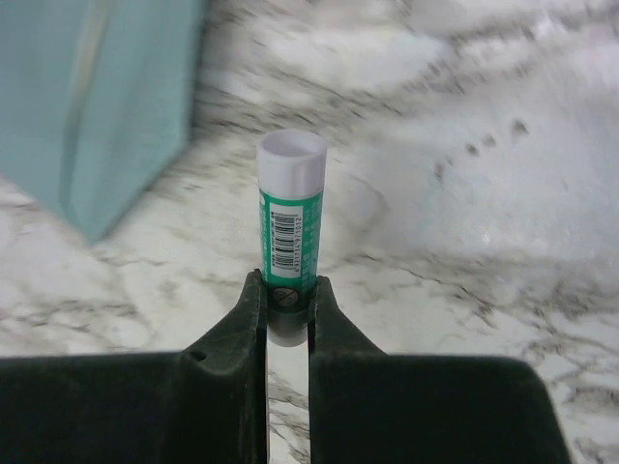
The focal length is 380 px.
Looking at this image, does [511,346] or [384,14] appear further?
[511,346]

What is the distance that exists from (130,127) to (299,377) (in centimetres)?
18.0

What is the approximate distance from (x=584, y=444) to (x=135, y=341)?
284 mm

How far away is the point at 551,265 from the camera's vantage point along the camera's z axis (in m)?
0.171

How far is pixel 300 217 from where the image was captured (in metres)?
0.111

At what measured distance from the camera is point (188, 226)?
223mm

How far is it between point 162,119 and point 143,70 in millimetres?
26

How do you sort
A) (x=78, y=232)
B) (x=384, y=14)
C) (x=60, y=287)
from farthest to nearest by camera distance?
(x=60, y=287) → (x=78, y=232) → (x=384, y=14)

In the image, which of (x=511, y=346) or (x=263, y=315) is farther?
(x=511, y=346)

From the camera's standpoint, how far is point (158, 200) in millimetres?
222

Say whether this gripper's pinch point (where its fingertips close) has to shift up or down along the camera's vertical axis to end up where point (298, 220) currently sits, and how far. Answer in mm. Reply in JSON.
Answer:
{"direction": "up", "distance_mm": 24}

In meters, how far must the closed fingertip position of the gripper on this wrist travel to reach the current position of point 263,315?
0.045

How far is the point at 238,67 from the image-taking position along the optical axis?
0.181 metres

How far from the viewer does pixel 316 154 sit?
102 millimetres

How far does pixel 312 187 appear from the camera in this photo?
10.6 centimetres

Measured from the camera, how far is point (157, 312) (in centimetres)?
25.6

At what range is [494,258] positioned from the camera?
0.177 m

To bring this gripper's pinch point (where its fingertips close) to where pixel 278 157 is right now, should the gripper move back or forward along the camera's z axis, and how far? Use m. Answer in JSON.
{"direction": "back", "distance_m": 0.050}

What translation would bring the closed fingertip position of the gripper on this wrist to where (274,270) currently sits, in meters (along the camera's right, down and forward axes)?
(-0.007, -0.008, -0.026)

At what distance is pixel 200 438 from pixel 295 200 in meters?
0.069

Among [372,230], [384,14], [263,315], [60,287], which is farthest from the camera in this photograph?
[60,287]

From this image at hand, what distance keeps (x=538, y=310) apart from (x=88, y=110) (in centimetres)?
26.1

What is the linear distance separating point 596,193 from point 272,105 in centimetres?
14.7

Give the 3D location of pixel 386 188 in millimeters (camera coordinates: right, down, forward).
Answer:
(35, -22, 180)

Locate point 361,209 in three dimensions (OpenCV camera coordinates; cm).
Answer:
(2.4, -1.3, 18.8)

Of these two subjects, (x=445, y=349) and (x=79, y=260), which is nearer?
(x=445, y=349)

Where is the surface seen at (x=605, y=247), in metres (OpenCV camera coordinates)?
(0.127, 0.006, 0.162)
